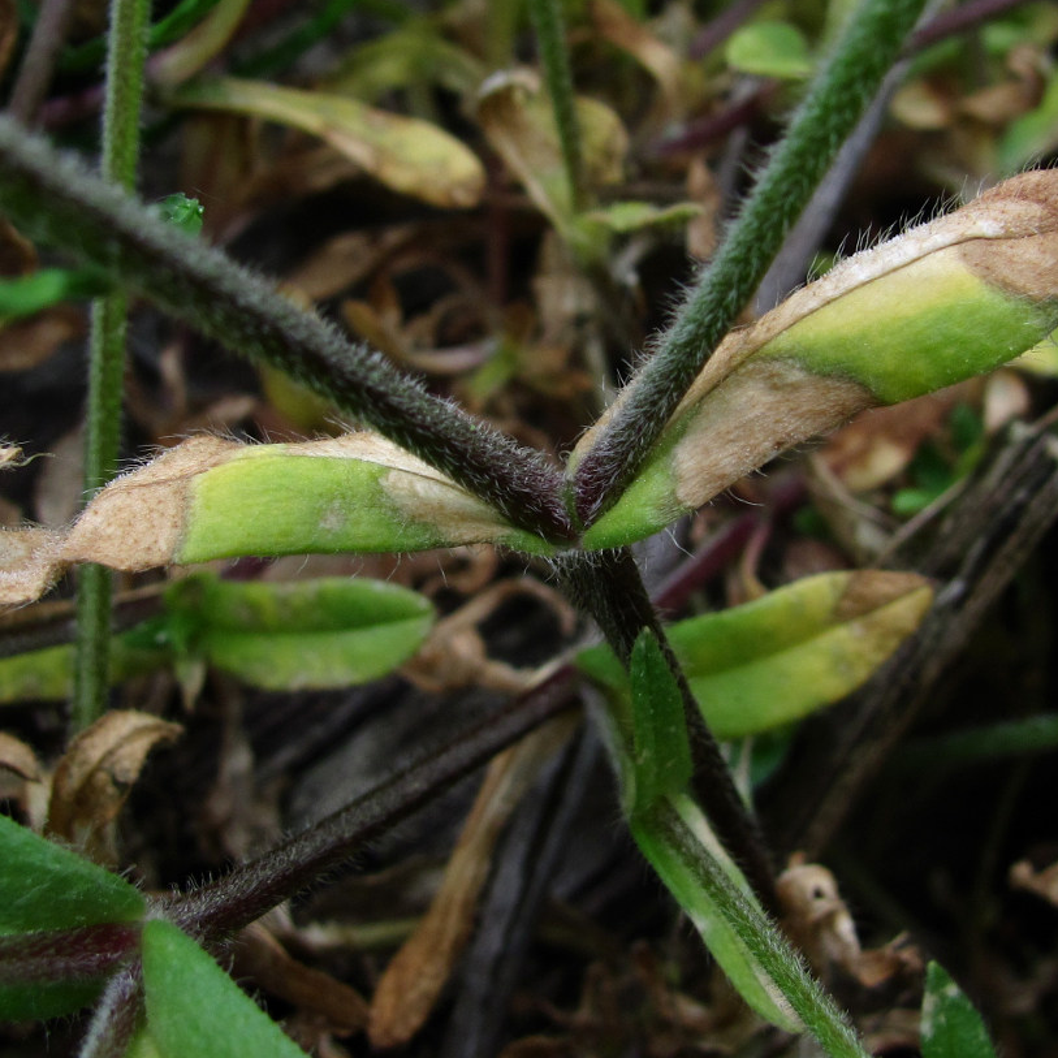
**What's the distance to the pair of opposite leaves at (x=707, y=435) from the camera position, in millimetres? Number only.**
56

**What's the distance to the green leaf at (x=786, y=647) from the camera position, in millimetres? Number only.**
70

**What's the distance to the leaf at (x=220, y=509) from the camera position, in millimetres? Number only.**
55

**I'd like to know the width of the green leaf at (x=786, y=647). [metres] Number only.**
0.005

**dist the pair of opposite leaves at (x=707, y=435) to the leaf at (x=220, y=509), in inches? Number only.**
0.6

